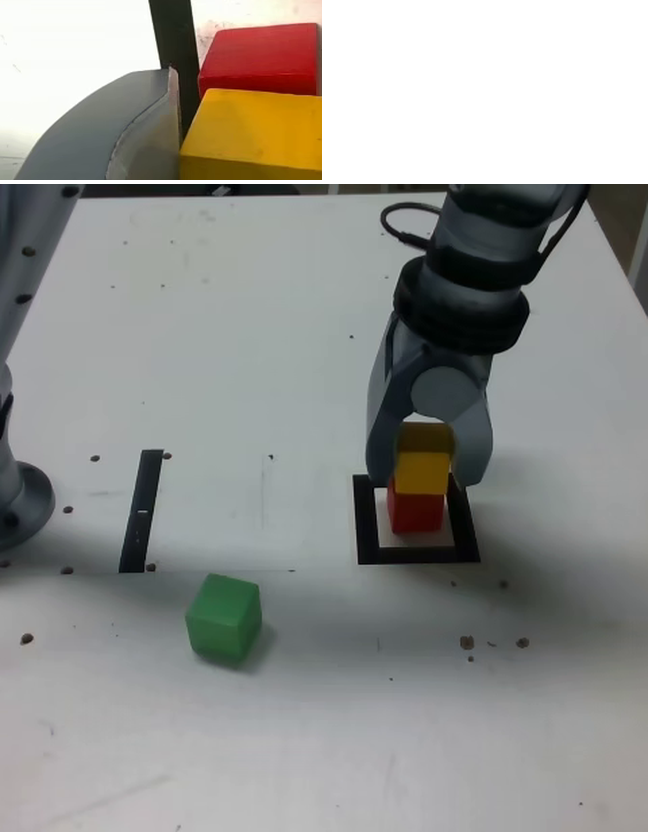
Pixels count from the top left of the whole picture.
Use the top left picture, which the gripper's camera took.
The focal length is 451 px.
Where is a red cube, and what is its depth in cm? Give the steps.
Position in the image: (261, 58)
Edge pixels: (203, 60), (318, 58)
Size in pixels = √((318 - 203)² + (60 - 58)²) = 115 px
Physical size ≈ 4.1 cm
Distance from the camera = focal length × physical size / size in pixels = 451 × 4.1 / 115 = 16.1 cm
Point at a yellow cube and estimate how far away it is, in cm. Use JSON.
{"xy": [258, 166], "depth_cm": 11.5}
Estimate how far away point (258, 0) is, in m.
0.18
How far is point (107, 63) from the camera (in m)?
0.21
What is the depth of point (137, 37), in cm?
20.1
